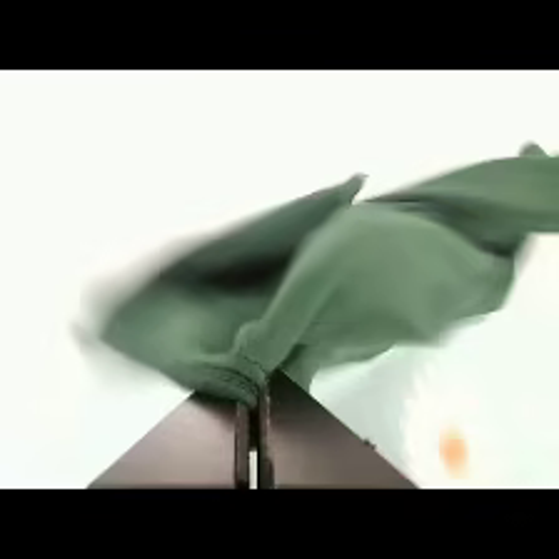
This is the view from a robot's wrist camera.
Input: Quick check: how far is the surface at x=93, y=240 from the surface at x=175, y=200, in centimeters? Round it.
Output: 7 centimeters
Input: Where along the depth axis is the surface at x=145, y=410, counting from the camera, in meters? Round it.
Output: 0.45 meters
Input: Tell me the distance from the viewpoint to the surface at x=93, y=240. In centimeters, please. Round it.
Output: 44 centimeters
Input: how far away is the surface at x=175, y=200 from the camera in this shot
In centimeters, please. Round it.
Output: 46 centimeters
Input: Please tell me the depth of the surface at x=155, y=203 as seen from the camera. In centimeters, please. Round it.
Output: 46 centimeters
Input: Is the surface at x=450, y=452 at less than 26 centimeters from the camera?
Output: No
